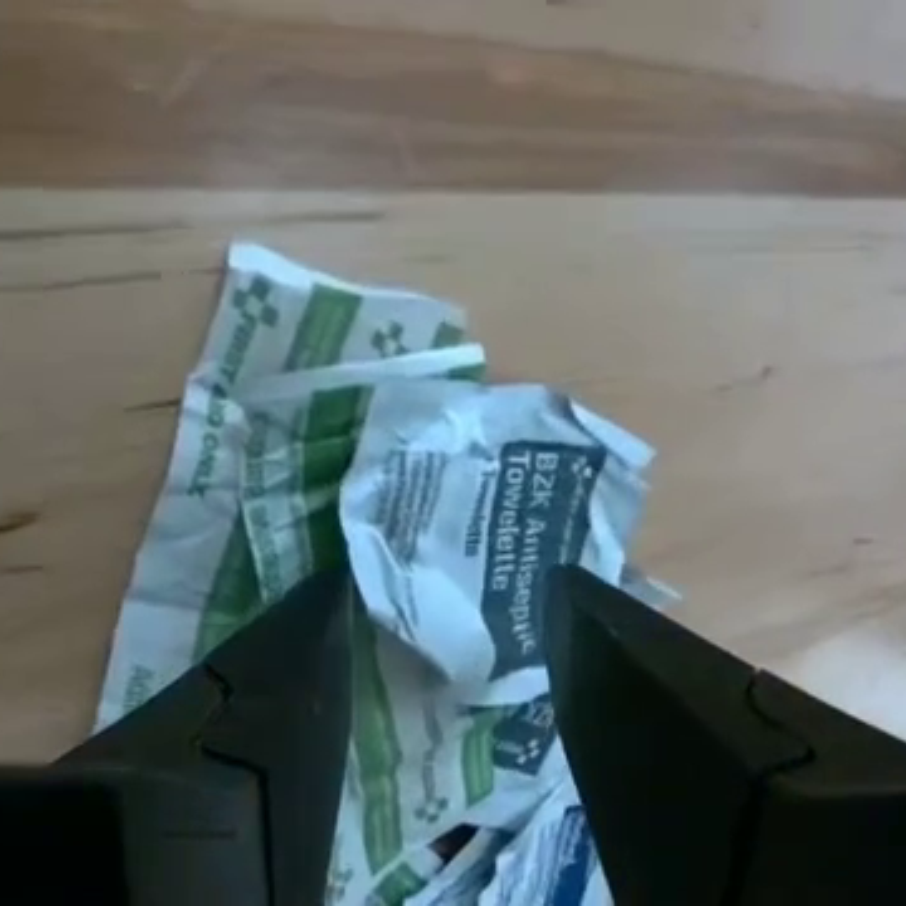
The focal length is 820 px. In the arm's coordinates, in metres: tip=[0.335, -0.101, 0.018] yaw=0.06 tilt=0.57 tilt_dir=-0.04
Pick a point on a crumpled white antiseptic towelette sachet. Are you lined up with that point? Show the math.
Crumpled white antiseptic towelette sachet: pixel (489, 534)
Spot straight below the gripper: (423, 585)
Error right in the picture ≈ 0.012 m
Error up in the picture ≈ 0.004 m
Picture right, in the arm's axes = (cos(yaw), sin(yaw)) = (cos(0.06), sin(0.06)) = (0.998, 0.060)
Picture up, in the arm's axes = (-sin(yaw), cos(yaw)) = (-0.060, 0.998)
Move = error right × picture right + error up × picture up = 0.012 × (0.998, 0.060) + 0.004 × (-0.060, 0.998) = (0.012, 0.005) m
Goal = tip + move = (0.335, -0.101) + (0.012, 0.005) = (0.347, -0.096) m
Length of the move = √(0.012² + 0.005²) = 0.013 m
Lined up (within 0.02 m)? 0.013 < 0.02, so yes
